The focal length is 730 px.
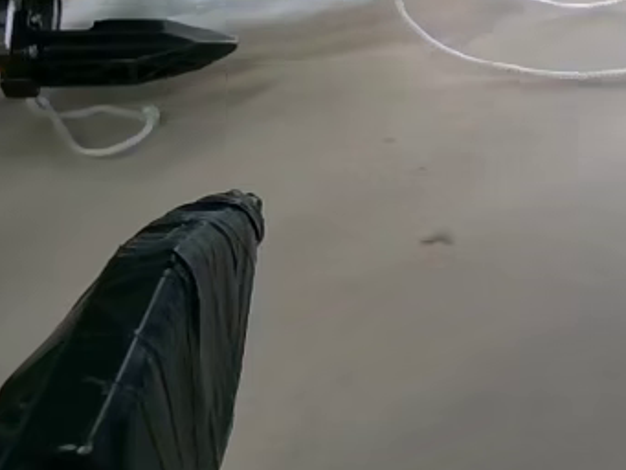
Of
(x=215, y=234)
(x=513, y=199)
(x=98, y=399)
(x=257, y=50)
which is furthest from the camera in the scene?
(x=257, y=50)

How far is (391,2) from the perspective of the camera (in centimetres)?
30.8

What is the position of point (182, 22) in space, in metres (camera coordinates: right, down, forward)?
(-0.051, -0.083, 0.283)

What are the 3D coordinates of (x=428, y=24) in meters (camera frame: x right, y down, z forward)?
(0.047, -0.086, 0.288)

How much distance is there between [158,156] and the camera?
0.837ft

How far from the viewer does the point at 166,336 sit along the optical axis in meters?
0.069

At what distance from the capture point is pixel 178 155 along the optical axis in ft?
0.833

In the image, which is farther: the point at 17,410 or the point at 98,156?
the point at 98,156

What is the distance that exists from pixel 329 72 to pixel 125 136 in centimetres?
7.8

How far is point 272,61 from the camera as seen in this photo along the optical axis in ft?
0.930

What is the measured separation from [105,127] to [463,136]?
0.436 ft

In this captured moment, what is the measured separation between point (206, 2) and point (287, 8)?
0.113 ft

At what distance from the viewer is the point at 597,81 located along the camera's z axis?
0.244m

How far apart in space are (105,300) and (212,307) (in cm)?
1.4

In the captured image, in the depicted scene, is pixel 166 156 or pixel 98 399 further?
pixel 166 156

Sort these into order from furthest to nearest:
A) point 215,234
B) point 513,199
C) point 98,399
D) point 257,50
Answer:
point 257,50 → point 513,199 → point 215,234 → point 98,399

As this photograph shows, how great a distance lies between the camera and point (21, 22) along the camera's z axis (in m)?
0.263

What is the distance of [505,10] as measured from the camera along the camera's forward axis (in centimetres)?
28.8

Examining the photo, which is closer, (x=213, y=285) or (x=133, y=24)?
(x=213, y=285)

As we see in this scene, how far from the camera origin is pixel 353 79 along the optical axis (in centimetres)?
26.8

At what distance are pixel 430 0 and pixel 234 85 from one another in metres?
0.095

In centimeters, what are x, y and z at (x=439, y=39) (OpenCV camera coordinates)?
(5.0, -7.8, 28.1)

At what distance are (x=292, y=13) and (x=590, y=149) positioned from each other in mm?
142
